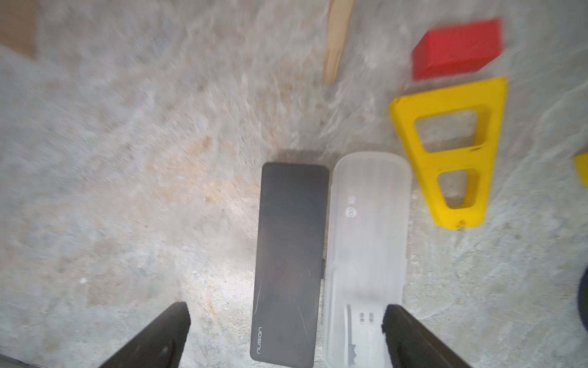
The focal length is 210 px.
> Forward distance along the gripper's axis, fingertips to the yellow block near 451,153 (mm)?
About 130 mm
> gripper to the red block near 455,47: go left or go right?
Right
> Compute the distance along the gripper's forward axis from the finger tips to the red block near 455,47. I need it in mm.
About 156 mm
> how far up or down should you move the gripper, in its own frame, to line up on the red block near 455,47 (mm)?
Up by 115 mm
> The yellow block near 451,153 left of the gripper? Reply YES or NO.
NO
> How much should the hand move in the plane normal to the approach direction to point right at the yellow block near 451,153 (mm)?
Right by 157 mm, up by 34 mm
